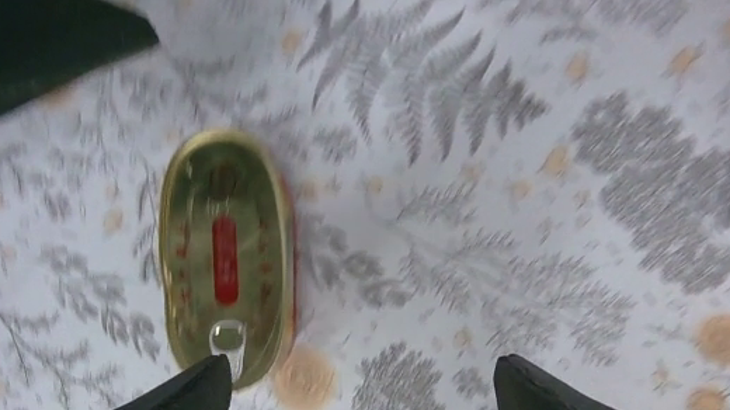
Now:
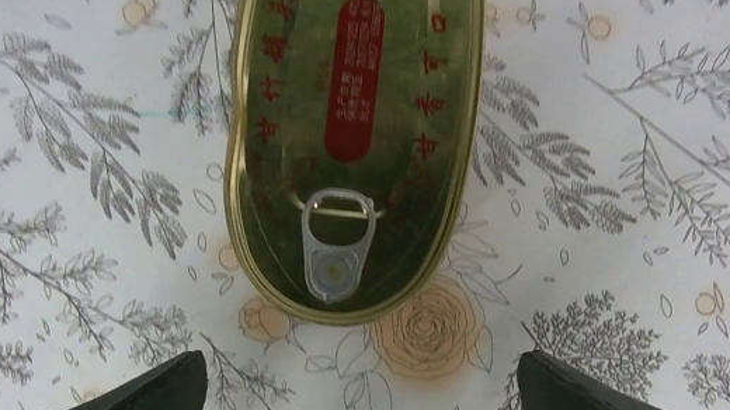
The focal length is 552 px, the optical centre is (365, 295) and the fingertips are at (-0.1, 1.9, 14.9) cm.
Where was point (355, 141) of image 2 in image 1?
[231, 293]
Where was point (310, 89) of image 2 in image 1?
[203, 270]
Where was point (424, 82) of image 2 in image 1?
[261, 257]
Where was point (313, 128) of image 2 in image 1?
[208, 290]
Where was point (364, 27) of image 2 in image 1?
[225, 232]
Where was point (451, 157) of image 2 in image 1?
[279, 294]
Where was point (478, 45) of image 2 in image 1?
[284, 234]
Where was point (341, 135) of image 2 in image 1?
[223, 292]
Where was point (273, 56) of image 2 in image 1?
[181, 257]
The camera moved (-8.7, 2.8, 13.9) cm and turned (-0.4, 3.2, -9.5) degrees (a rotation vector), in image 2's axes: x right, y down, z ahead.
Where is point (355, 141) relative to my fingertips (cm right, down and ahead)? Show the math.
In image 1: (231, 293)
Lens distortion: small
Without the rotation = (231, 293) rotated by (0.4, -3.2, 9.5) degrees = (201, 264)
Parallax in x = 201 - 355 = -154 px
Pixels from centre = 201 - 365 = -164 px
Depth = (focal length * move right - pixels from centre * move ahead) / parallax = (552 * (-8.7) - (-164) * 13.9) / (-154) = (-4802.4 - (-2279.6)) / (-154) = -2522.8 / (-154) = 16.4 cm
Right of the camera = (x - centre x) * depth / focal length = (355 - 365) * 16.4 / 552 = -0.3 cm
Down from the camera = (y - centre y) * depth / focal length = (141 - 295) * 16.4 / 552 = -4.6 cm
Offset = (right, down, depth) - fingertips = (-0.3, -4.6, 16.4) - (-0.1, 1.9, 14.9) = (-0.2, -6.5, 1.5) cm
Between the fingers? no
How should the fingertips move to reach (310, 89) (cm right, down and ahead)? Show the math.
In image 1: (203, 270)
Lens distortion: small
Without the rotation = (203, 270) rotated by (0.4, -3.2, 9.5) degrees = (176, 236)
Parallax in y = 236 - 89 = 147 px
Pixels from centre = 236 - 295 = -59 px
Depth = (focal length * move down - pixels from centre * move ahead) / parallax = (552 * 2.8 - (-59) * 13.9) / 147 = (1545.6 - (-820.1)) / 147 = 2365.7 / 147 = 16.1 cm
Right of the camera = (x - centre x) * depth / focal length = (310 - 365) * 16.1 / 552 = -1.6 cm
Down from the camera = (y - centre y) * depth / focal length = (89 - 295) * 16.1 / 552 = -6.0 cm
Offset = (right, down, depth) - fingertips = (-1.6, -6.0, 16.1) - (-0.1, 1.9, 14.9) = (-1.5, -7.9, 1.2) cm
Between the fingers? no
